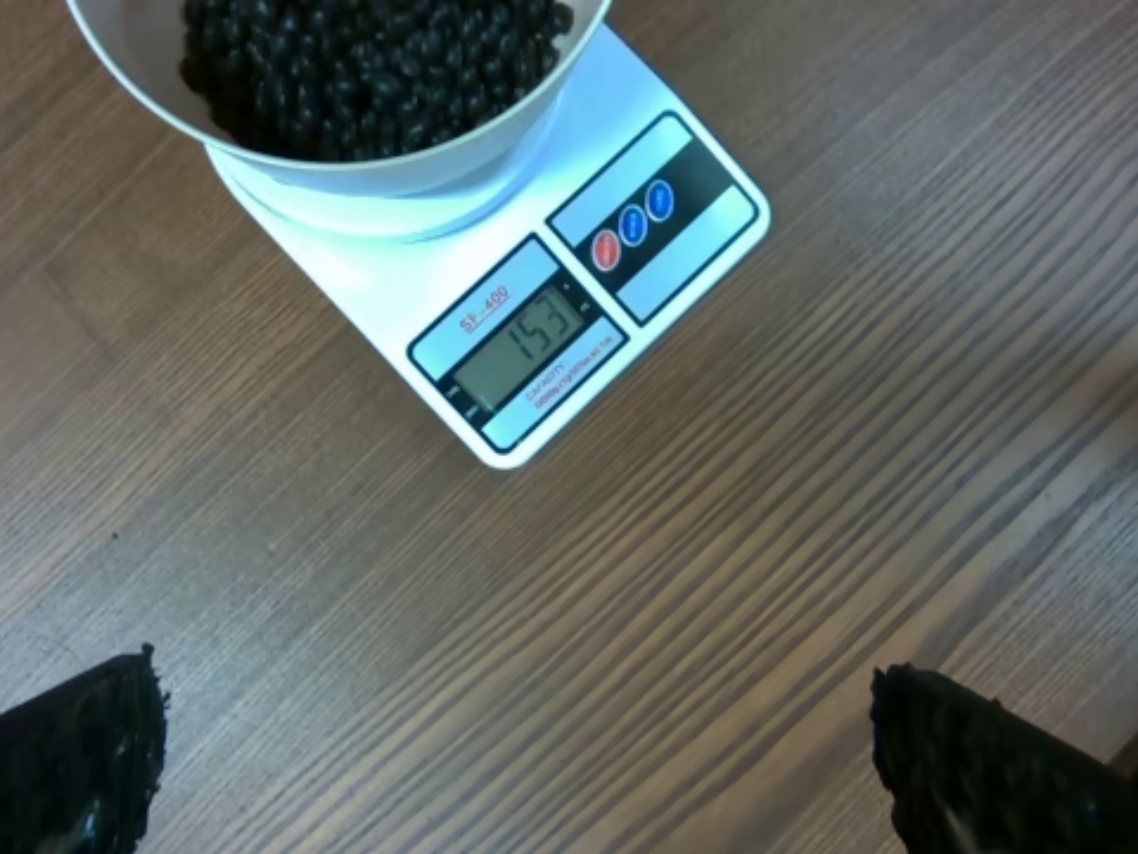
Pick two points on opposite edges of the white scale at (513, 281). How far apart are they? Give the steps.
Physical span ≈ 15.1 cm
Opposite edges: (351, 322), (636, 57)
Span in pixels = √((636 − 351)² + (322 − 57)²) = 389 px
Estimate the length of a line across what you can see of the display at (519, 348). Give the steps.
Physical span ≈ 5.2 cm
Opposite edges: (470, 395), (568, 302)
Span in pixels = √((568 − 470)² + (395 − 302)²) = 135 px
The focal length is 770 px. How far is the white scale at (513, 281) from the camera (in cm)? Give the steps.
Depth = focal length × physical span / span in pixels = 770 × 15.1 / 389 = 29.9 cm
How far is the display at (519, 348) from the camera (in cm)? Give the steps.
Depth = focal length × physical span / span in pixels = 770 × 5.2 / 135 = 29.7 cm
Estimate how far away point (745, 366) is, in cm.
31.4
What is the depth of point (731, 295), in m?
0.316
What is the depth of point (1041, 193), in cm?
32.2
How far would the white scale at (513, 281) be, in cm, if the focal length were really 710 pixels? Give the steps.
Depth = focal length × physical span / span in pixels = 710 × 15.1 / 389 = 27.6 cm
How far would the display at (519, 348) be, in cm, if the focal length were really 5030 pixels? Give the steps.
Depth = focal length × physical span / span in pixels = 5030 × 5.2 / 135 = 193.7 cm
